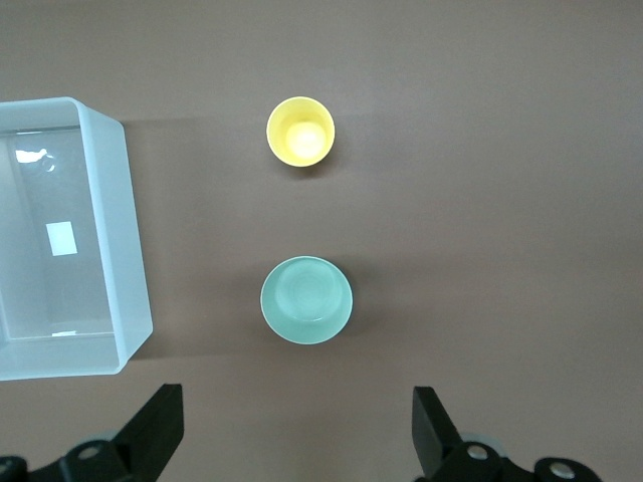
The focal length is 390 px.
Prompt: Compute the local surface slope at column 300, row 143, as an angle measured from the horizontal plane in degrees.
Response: 1

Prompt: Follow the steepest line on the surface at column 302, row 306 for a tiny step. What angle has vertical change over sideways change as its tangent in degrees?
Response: 2

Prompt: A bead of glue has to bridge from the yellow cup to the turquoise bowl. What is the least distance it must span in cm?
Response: 12

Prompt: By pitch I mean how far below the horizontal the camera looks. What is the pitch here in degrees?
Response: 81

